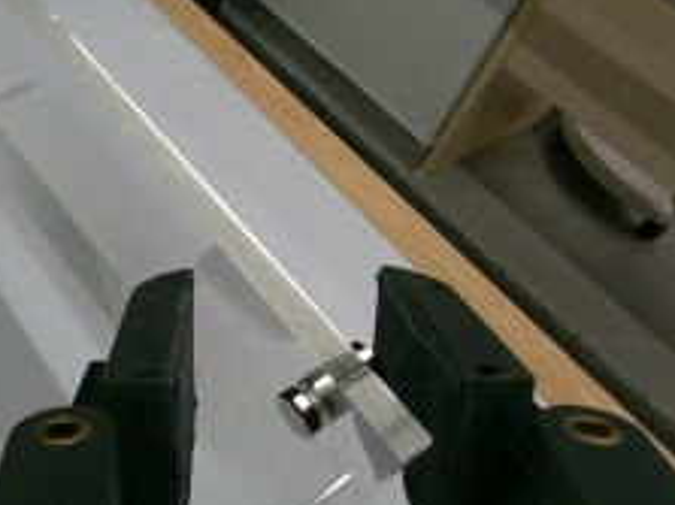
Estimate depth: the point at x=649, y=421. The range from the camera to the point at x=649, y=421 is 138.2 cm.
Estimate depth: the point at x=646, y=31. The range from the camera to the point at x=646, y=31 is 129.3 cm.
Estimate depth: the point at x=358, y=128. The range from the camera to the point at x=358, y=128 is 169.4 cm.
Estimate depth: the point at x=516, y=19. The range from the camera to the point at x=516, y=19 is 140.9 cm.
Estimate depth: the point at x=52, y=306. The range from the camera to the point at x=52, y=306 is 33.2 cm.
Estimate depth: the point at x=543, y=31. The range from the camera to the point at x=543, y=31 is 140.5 cm.
